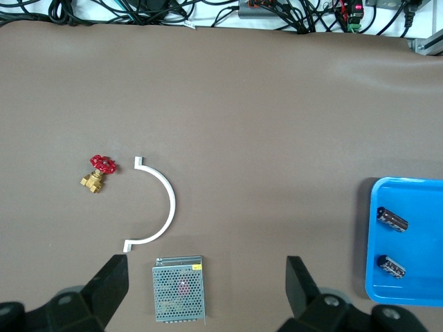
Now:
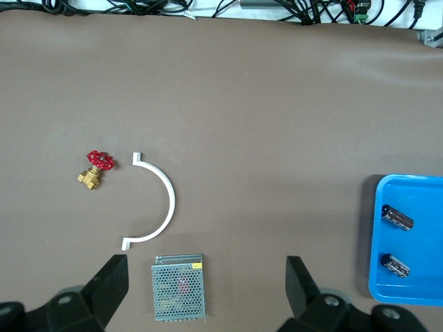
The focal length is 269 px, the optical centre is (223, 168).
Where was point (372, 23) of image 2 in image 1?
[365, 32]
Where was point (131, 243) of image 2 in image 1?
[132, 245]
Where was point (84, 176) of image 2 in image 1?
[87, 179]
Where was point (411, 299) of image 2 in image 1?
[407, 299]
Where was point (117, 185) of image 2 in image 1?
[119, 188]
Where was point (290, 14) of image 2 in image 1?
[286, 23]
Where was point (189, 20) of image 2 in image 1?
[189, 29]
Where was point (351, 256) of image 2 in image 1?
[348, 257]
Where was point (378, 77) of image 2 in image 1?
[372, 84]
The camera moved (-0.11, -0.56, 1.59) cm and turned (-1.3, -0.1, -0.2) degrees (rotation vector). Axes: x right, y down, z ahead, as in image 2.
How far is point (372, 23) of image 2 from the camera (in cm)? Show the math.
Match in image 1: (365, 32)
Lens distortion: small
Without the rotation = (365, 32) rotated by (1.3, 0.1, 0.2) degrees = (368, 25)
Disparity in x = 368 - 372 = -4 px, too small to triangulate
Depth ≈ 56.5 cm
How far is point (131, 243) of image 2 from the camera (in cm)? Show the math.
Match in image 1: (132, 245)
Lens distortion: small
Without the rotation = (132, 245) rotated by (1.3, 0.1, 0.2) degrees = (133, 238)
Disparity in y = 238 - 243 = -5 px, too small to triangulate
Depth ≈ 55.5 cm
